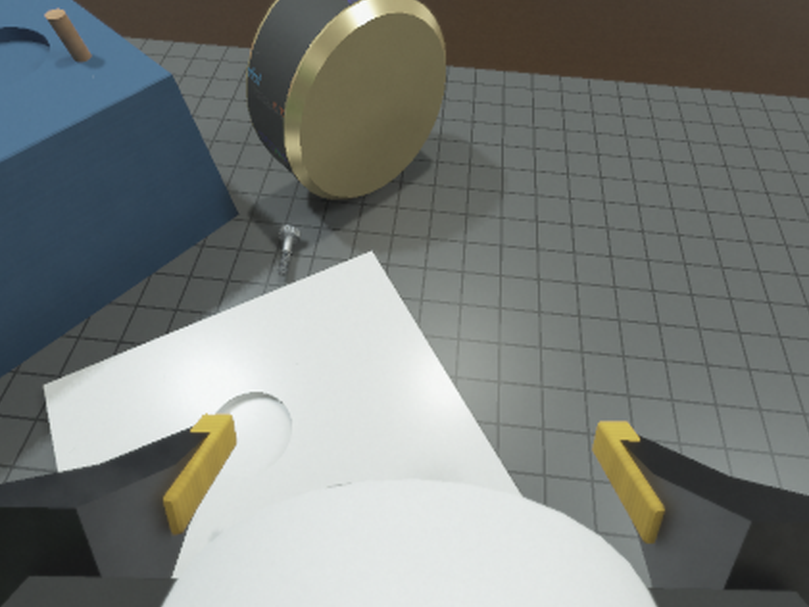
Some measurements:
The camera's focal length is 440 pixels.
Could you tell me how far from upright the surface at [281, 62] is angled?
43°
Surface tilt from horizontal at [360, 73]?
90°
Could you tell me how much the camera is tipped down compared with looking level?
59°
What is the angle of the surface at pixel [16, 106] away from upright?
90°
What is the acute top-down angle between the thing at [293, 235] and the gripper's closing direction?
89°
